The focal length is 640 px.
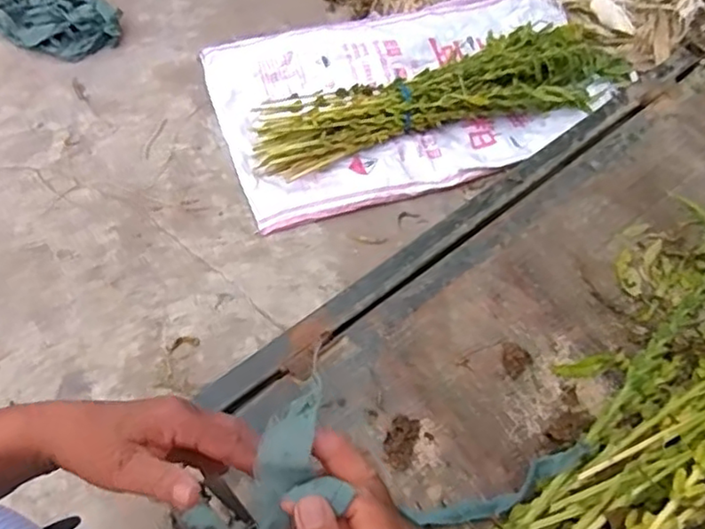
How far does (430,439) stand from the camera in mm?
859

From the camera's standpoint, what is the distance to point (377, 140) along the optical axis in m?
1.717

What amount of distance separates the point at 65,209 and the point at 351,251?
2.334 feet

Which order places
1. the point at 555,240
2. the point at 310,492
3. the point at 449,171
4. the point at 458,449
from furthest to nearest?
the point at 449,171
the point at 555,240
the point at 458,449
the point at 310,492

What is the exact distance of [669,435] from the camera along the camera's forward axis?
759 millimetres

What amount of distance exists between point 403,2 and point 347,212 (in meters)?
0.762

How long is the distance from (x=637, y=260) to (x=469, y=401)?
0.380 meters

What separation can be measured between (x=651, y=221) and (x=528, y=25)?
3.373ft

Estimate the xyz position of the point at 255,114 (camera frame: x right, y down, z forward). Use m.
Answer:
(-0.255, -0.390, 1.697)

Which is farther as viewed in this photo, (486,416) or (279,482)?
(486,416)

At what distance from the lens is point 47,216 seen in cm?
154.5

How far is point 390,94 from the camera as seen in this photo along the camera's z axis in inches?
66.85

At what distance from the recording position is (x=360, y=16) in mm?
1957

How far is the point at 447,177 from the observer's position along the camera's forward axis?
1.697 metres

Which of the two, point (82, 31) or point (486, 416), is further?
point (82, 31)

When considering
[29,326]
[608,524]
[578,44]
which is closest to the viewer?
[608,524]

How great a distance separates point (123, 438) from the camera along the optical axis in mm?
366

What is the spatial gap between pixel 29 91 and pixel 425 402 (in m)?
1.404

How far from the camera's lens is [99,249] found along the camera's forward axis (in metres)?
1.527

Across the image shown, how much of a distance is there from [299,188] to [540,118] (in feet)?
2.332

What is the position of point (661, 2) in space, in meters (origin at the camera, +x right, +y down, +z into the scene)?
(0.953, -0.807, 2.100)

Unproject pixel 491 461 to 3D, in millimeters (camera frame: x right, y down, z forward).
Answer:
(188, 269, 861)

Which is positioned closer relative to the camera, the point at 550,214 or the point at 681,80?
the point at 550,214
